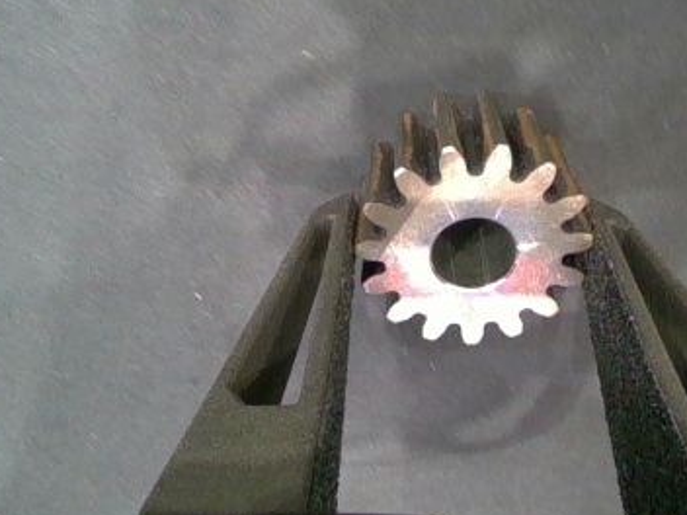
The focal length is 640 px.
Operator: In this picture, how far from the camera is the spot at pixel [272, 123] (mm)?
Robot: 124 mm, roughly.
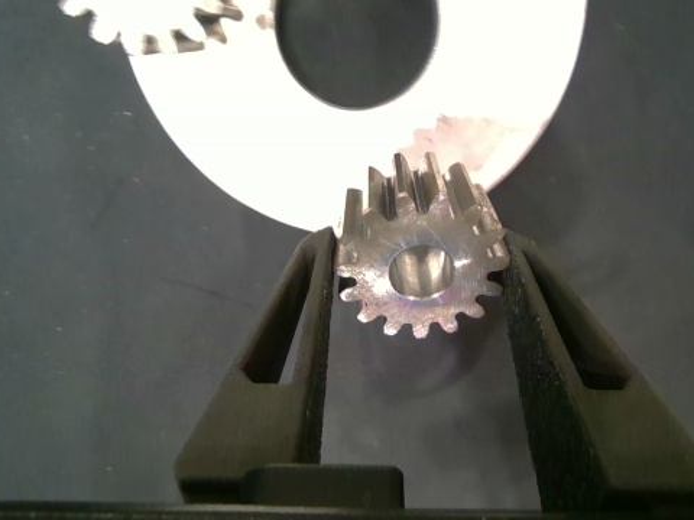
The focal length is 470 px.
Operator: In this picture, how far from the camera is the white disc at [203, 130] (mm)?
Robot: 157 mm, roughly.
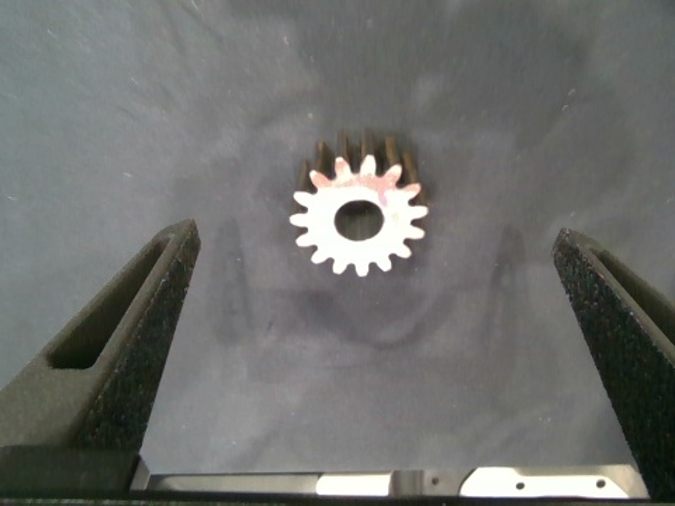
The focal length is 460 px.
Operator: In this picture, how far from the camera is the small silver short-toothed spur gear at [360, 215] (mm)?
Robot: 150 mm, roughly.
